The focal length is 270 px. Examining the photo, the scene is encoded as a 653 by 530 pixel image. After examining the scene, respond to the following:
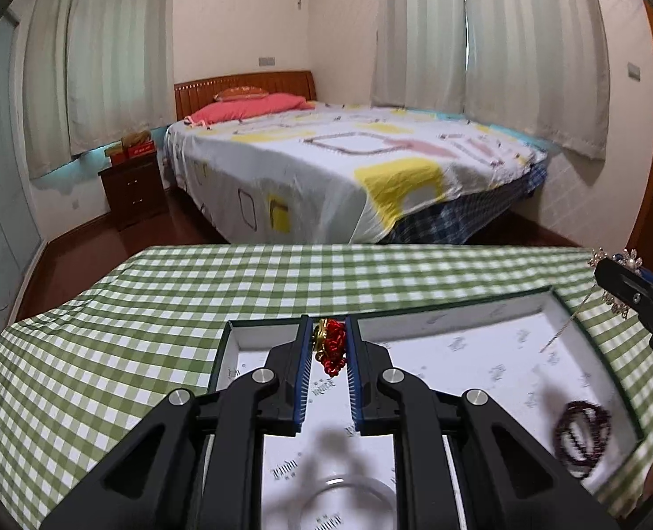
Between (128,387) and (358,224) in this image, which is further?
(358,224)

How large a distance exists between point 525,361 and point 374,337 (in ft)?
0.488

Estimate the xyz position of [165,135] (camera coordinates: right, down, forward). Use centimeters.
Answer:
(-126.3, -99.7, 167.2)

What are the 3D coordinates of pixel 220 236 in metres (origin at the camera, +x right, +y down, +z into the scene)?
(-0.572, -0.151, 1.386)

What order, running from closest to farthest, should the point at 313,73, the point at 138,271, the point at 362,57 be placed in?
the point at 138,271, the point at 362,57, the point at 313,73

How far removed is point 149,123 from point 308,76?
1.600 metres

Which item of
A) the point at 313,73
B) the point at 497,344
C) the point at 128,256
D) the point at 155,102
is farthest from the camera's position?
the point at 313,73

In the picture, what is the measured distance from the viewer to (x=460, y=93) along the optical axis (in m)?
1.303

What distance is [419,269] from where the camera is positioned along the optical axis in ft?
1.120

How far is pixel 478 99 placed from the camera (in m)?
1.219

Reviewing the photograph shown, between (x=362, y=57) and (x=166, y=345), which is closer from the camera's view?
(x=166, y=345)

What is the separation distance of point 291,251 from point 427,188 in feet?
0.914

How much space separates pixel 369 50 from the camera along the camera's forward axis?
5.532 ft

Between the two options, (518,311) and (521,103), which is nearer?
(518,311)

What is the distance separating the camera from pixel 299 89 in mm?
2260

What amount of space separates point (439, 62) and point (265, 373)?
6.198 ft

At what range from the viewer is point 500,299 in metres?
0.222

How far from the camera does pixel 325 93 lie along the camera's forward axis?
7.457ft

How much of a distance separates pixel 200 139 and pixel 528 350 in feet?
4.141

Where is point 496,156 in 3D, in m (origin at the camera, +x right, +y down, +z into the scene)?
(0.630, -0.400, 0.808)

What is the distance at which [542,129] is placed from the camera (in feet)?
3.192

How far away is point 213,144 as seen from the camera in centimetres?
86.1

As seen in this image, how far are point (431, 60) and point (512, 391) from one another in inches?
73.65
